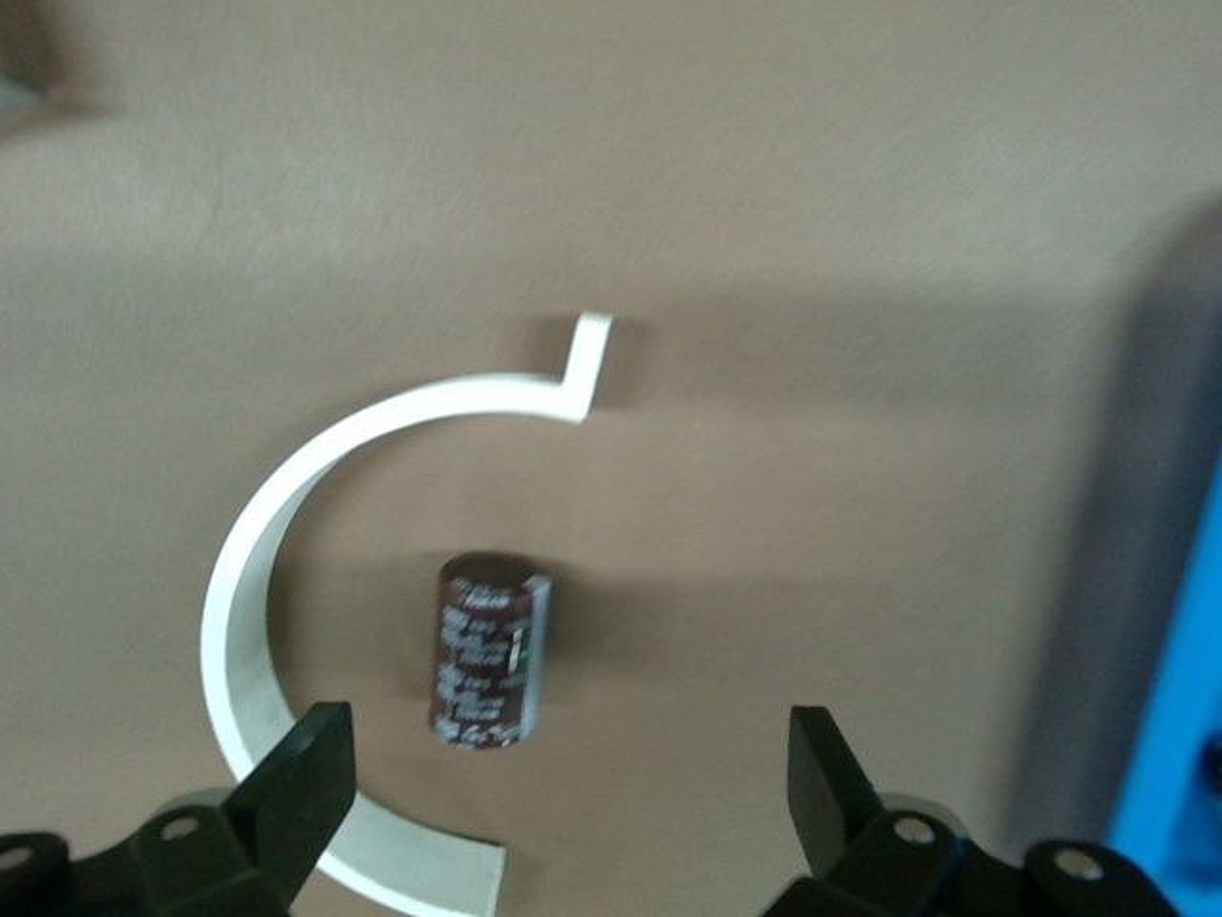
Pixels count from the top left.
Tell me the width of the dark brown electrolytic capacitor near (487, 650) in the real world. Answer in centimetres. About 2.9 centimetres
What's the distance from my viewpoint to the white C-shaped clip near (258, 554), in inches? About 7.6 inches
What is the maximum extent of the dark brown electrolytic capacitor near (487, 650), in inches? About 2.1 inches
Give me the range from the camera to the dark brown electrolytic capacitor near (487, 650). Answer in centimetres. About 19.1 centimetres
